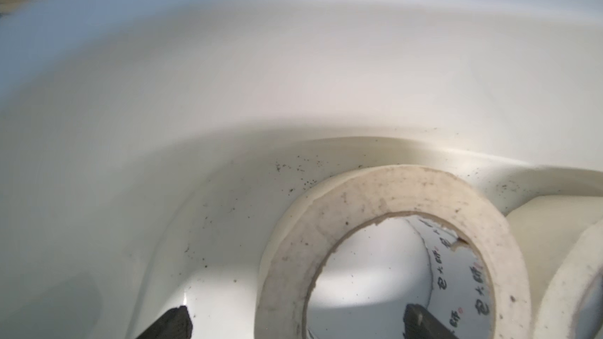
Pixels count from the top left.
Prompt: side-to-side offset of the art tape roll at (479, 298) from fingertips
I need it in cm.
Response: 8.1 centimeters to the right

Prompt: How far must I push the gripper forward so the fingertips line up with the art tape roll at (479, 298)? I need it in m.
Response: about 0.008 meters

